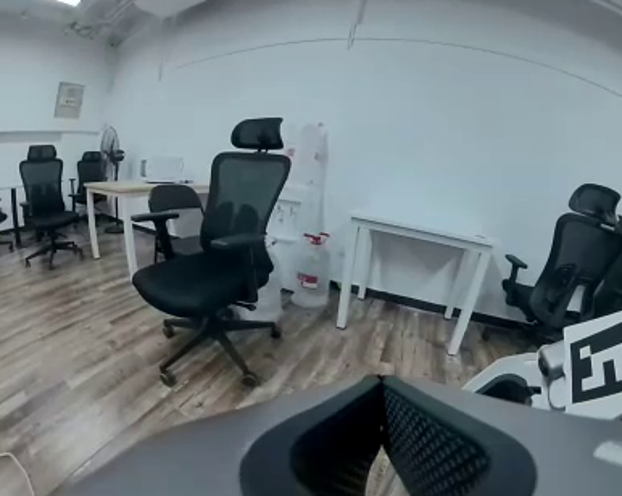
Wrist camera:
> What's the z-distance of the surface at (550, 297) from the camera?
I'd say 2.9 ft.
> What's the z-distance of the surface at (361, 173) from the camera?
I'd say 5.8 ft.
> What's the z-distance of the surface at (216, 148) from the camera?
I'd say 7.8 ft.
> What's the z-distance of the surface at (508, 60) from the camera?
I'd say 3.7 ft.
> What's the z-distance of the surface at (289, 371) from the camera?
I'd say 3.8 ft.
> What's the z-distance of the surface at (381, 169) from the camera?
I'd say 5.6 ft.
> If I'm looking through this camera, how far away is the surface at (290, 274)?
I'd say 6.3 ft.
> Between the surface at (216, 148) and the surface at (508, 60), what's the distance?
About 8.5 ft, straight-line.
